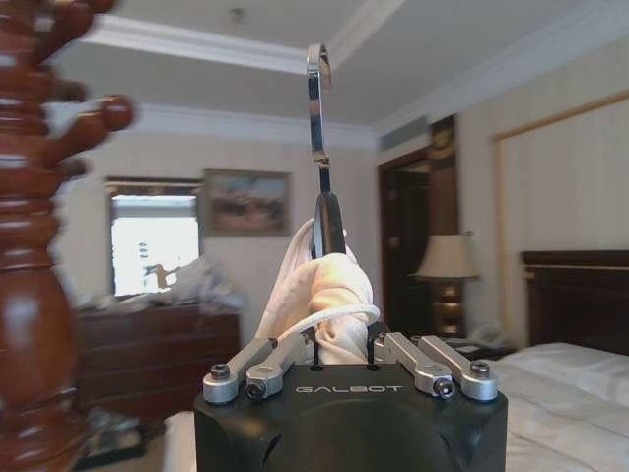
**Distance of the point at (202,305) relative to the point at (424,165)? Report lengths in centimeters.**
224.0

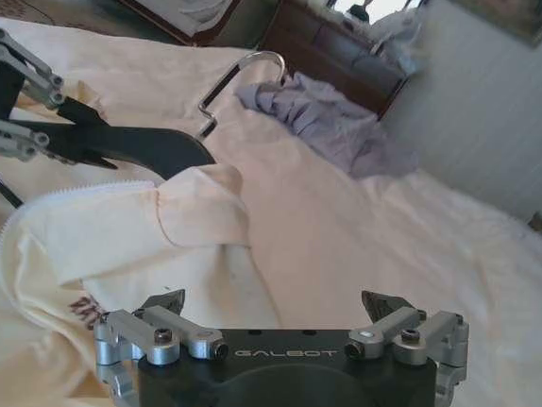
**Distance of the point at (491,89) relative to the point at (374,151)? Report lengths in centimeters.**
240.0

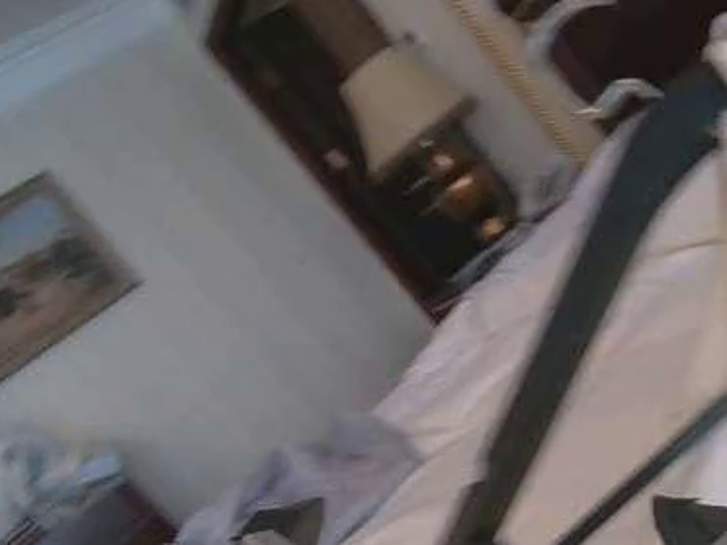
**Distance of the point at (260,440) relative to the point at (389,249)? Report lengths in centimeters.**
108.5

